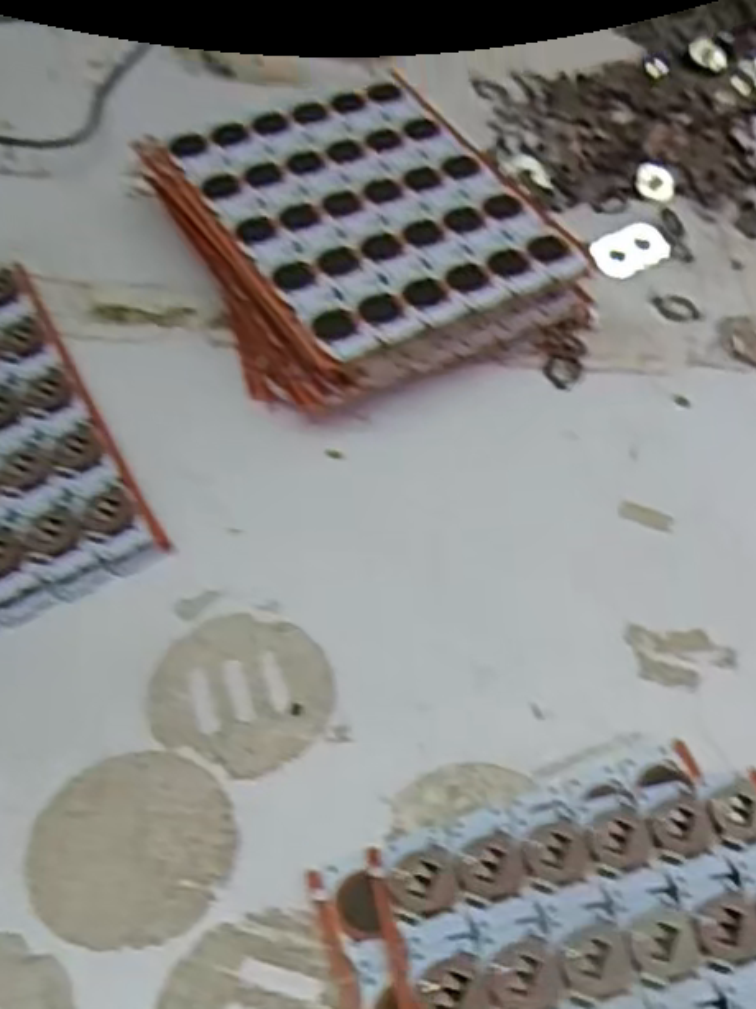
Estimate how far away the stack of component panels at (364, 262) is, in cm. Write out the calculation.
Edge pixels: (245, 384), (590, 259)
True span ≈ 14.6 cm
Span in pixels = sqrt((590 - 245)^2 + (384 - 259)^2) = 367 px
Focal length ≈ 1060 px
Depth = focal length * true span / span in pixels = 1060 * 14.6 / 367 = 42.2 cm
